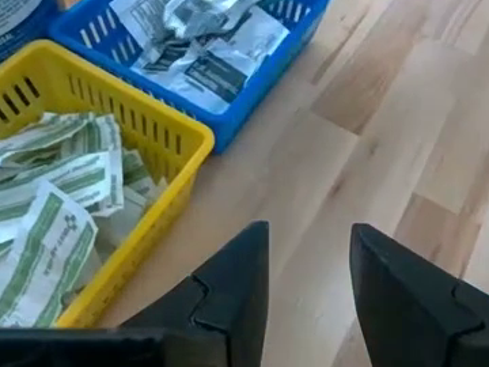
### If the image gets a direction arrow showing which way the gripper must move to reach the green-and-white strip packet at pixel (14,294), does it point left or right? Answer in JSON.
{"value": "left"}

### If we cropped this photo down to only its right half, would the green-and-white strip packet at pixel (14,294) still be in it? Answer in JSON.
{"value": "no"}

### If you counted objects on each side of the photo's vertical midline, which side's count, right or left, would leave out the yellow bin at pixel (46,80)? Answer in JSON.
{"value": "right"}

